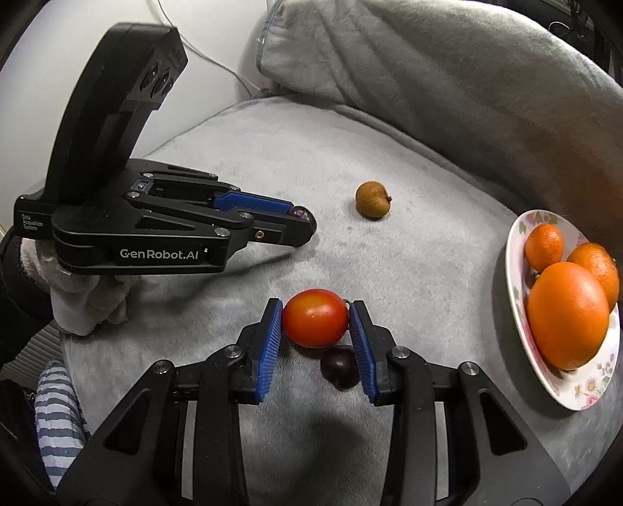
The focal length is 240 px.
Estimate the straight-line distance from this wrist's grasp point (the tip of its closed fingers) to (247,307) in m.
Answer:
0.047

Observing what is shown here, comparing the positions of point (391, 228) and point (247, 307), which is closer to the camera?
point (247, 307)

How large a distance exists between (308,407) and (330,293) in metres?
0.064

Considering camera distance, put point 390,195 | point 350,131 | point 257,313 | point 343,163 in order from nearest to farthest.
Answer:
1. point 257,313
2. point 390,195
3. point 343,163
4. point 350,131

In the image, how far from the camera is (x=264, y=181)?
0.222m

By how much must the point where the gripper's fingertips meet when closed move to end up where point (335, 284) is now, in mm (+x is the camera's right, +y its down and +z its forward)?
(13, -12, 25)

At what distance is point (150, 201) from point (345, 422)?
147mm

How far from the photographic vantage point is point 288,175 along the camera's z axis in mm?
225

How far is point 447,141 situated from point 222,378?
0.277 m

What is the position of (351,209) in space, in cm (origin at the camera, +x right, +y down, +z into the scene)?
(3.1, -3.0, 19.3)

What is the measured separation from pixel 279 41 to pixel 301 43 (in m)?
0.037

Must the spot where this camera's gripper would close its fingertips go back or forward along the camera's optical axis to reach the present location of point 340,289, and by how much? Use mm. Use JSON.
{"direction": "forward", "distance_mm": 23}

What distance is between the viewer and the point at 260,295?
0.496 ft

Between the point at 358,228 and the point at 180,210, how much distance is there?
12.7 cm

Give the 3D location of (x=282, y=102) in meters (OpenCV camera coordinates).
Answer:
(-0.053, -0.239, 0.347)

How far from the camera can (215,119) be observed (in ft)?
1.106

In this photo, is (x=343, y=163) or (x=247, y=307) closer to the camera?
(x=247, y=307)

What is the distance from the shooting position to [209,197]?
14.7 cm

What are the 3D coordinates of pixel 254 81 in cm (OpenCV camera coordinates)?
(-11.0, -30.5, 36.0)

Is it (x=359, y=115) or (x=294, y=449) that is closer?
(x=294, y=449)

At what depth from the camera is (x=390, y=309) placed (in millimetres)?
140

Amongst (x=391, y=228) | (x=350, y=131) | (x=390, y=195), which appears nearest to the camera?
(x=391, y=228)

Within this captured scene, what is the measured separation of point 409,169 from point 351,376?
0.202 m

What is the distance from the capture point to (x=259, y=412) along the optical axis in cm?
10.5

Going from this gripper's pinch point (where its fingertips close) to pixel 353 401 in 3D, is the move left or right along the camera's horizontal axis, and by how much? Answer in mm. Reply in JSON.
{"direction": "right", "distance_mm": 20}

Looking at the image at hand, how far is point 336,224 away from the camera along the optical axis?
0.185 metres

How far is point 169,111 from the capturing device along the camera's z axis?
29.4cm
